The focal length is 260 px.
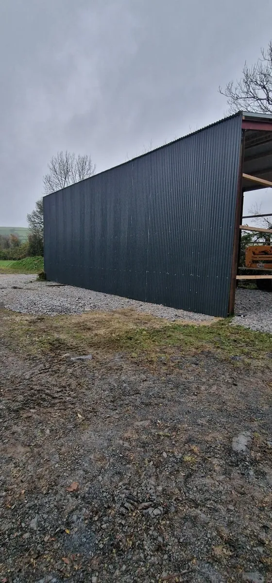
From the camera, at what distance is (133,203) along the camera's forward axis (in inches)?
304

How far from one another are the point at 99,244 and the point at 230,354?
697 centimetres

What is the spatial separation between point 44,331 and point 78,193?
7929mm

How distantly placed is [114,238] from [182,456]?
753cm

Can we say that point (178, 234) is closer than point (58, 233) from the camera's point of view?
Yes

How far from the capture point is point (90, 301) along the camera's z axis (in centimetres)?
752

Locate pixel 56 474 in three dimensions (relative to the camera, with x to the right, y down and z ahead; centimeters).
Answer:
(-46, 106, 150)

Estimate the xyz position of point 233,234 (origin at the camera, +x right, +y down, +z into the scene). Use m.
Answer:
(1.96, -1.14, 5.20)

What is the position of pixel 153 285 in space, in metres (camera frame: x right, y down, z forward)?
(0.47, -0.17, 7.09)

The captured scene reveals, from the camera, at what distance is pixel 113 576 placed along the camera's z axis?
1.00m

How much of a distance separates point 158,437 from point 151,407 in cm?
39

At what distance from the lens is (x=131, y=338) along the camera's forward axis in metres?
4.03

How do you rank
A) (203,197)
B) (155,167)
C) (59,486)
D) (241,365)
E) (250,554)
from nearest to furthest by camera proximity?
1. (250,554)
2. (59,486)
3. (241,365)
4. (203,197)
5. (155,167)

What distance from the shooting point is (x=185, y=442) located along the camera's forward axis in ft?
5.81

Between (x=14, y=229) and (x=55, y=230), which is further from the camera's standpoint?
(x=14, y=229)

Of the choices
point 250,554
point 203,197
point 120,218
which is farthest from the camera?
point 120,218

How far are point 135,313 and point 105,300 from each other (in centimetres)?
203

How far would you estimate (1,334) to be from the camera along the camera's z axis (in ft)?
13.9

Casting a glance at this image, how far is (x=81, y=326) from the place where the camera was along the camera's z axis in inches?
187

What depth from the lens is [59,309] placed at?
20.6ft

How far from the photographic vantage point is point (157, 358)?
3264 millimetres

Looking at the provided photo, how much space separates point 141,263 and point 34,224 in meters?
20.6

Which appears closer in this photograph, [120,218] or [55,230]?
[120,218]
